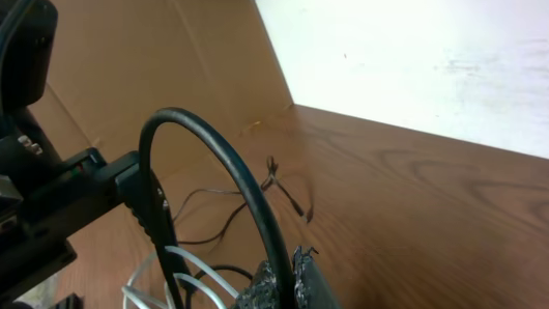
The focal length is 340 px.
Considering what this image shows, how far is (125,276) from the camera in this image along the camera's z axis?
0.644 m

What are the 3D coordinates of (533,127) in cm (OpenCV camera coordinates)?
(38.1, -4.0, 48.4)

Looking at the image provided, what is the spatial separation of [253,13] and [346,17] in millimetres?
406

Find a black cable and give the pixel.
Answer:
(199,119)

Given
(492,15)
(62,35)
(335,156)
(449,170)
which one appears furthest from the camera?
(62,35)

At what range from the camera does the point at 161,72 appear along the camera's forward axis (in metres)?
0.955

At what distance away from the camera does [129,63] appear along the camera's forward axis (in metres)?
0.917

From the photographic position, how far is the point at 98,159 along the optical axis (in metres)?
0.205

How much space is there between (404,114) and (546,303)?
1.457 ft

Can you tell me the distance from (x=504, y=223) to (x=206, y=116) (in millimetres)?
822

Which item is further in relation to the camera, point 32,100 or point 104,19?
point 104,19

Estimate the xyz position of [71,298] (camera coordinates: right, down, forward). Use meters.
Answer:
(-0.383, 0.271, 0.625)

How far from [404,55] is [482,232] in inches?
13.80

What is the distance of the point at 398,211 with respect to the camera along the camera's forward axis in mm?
519

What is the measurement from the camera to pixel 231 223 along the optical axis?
2.174ft

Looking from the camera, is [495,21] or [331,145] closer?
[495,21]

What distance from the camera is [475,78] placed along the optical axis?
0.526 metres

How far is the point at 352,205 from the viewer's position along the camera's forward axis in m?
0.573
